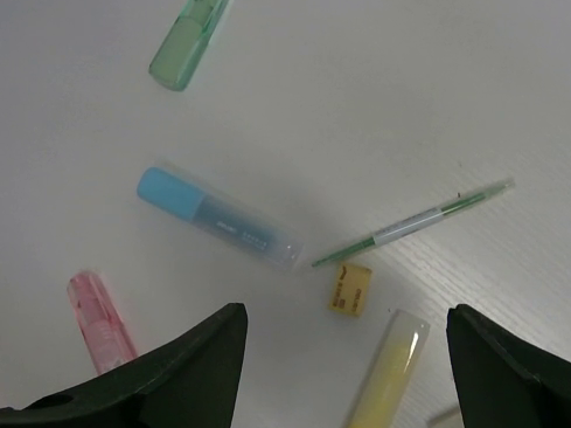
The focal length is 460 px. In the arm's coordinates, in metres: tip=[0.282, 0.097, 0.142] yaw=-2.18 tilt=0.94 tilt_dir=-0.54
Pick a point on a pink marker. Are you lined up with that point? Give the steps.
Pink marker: at (105, 336)
Going straight down, the gripper lands at: (368, 300)
Gap right in the image: about -0.180 m
Gap up in the image: about -0.025 m
Image right, in the arm's axes = (cos(yaw), sin(yaw)) = (cos(-2.18), sin(-2.18)) = (-0.572, -0.820)
Image up, in the arm's axes = (-sin(yaw), cos(yaw)) = (0.820, -0.572)
Move = gap right * image right + gap up * image up = -0.180 * (-0.572, -0.820) + (-0.025) * (0.820, -0.572) = (0.082, 0.162) m
New position = tip + move = (0.282, 0.097) + (0.082, 0.162) = (0.364, 0.259) m
Length of the move = sqrt(0.082^2 + 0.162^2) = 0.182 m
Lined up (within 0.02 m)? 0.182 >= 0.02, so no
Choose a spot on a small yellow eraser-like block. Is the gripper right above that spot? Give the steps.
Small yellow eraser-like block: at (352, 277)
Going straight down, the gripper lands at: (368, 300)
Gap right in the image: about -0.010 m
Gap up in the image: about 0.015 m
Image right, in the arm's axes = (cos(yaw), sin(yaw)) = (cos(-2.18), sin(-2.18)) = (-0.572, -0.820)
Image up, in the arm's axes = (-sin(yaw), cos(yaw)) = (0.820, -0.572)
Move = gap right * image right + gap up * image up = -0.010 * (-0.572, -0.820) + 0.015 * (0.820, -0.572) = (0.018, 0.000) m
New position = tip + move = (0.282, 0.097) + (0.018, 0.000) = (0.300, 0.097) m
Length of the move = sqrt(0.018^2 + 0.000^2) = 0.018 m
Lined up (within 0.02 m)? 0.018 < 0.02, so yes
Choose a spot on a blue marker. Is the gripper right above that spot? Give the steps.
Blue marker: at (175, 195)
Going straight down, the gripper lands at: (368, 300)
Gap right in the image: about -0.128 m
Gap up in the image: about 0.070 m
Image right, in the arm's axes = (cos(yaw), sin(yaw)) = (cos(-2.18), sin(-2.18)) = (-0.572, -0.820)
Image up, in the arm's axes = (-sin(yaw), cos(yaw)) = (0.820, -0.572)
Move = gap right * image right + gap up * image up = -0.128 * (-0.572, -0.820) + 0.070 * (0.820, -0.572) = (0.131, 0.065) m
New position = tip + move = (0.282, 0.097) + (0.131, 0.065) = (0.413, 0.162) m
Length of the move = sqrt(0.131^2 + 0.065^2) = 0.146 m
Lined up (within 0.02 m)? 0.146 >= 0.02, so no
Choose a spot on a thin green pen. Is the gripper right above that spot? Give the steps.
Thin green pen: at (432, 215)
Going straight down, the gripper lands at: (368, 300)
Gap right in the image: about 0.043 m
Gap up in the image: about 0.056 m
Image right, in the arm's axes = (cos(yaw), sin(yaw)) = (cos(-2.18), sin(-2.18)) = (-0.572, -0.820)
Image up, in the arm's axes = (-sin(yaw), cos(yaw)) = (0.820, -0.572)
Move = gap right * image right + gap up * image up = 0.043 * (-0.572, -0.820) + 0.056 * (0.820, -0.572) = (0.021, -0.067) m
New position = tip + move = (0.282, 0.097) + (0.021, -0.067) = (0.303, 0.030) m
Length of the move = sqrt(0.021^2 + (-0.067)^2) = 0.070 m
Lined up (within 0.02 m)? 0.070 >= 0.02, so no
